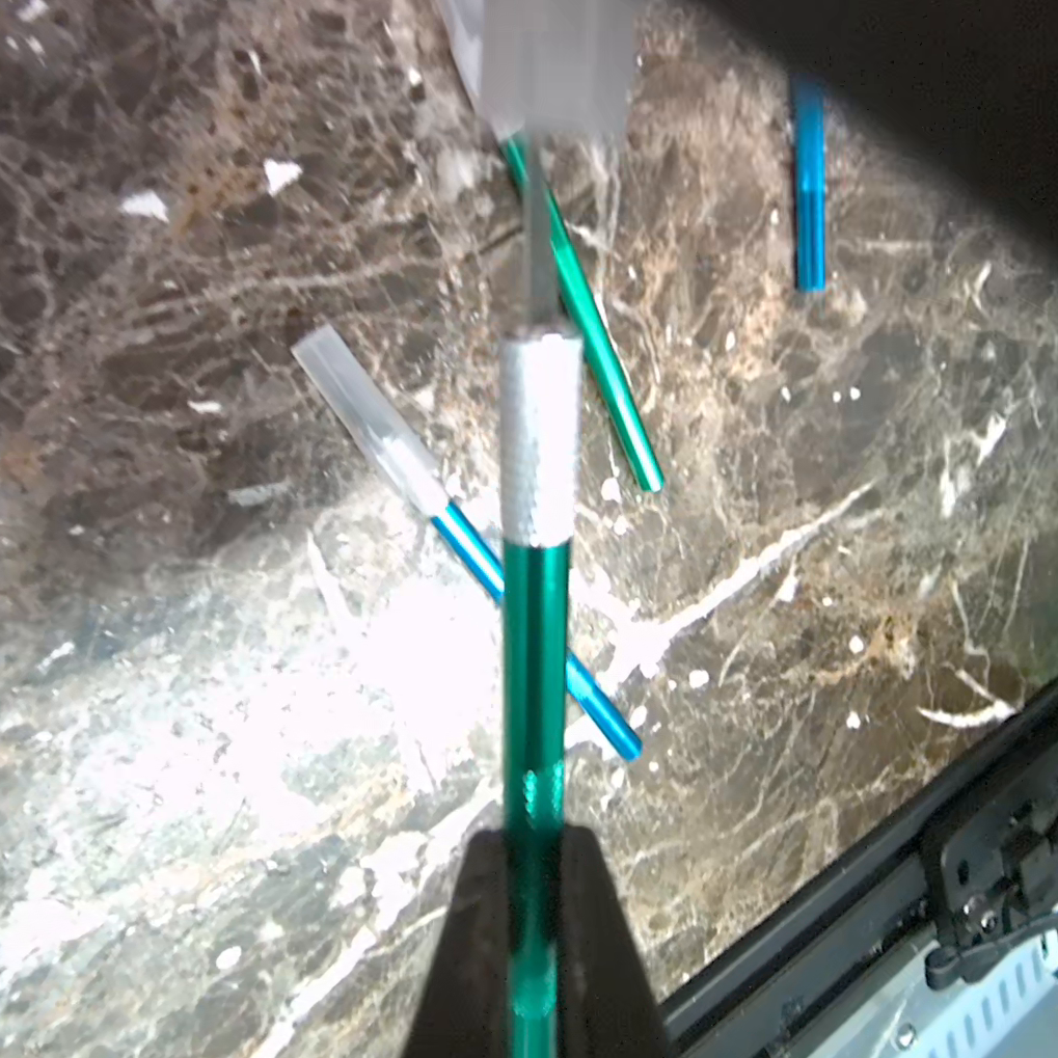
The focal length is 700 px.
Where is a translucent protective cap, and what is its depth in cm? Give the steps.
Pixel: (365, 412)
Endpoints: (305, 337), (443, 511)
Size in pixels = √((443 - 305)² + (511 - 337)²) = 222 px
Physical size ≈ 4.9 cm
Depth = focal length × physical size / size in pixels = 700 × 4.9 / 222 = 15.5 cm
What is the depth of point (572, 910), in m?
0.077
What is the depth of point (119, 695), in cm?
15.5
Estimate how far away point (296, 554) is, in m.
0.167
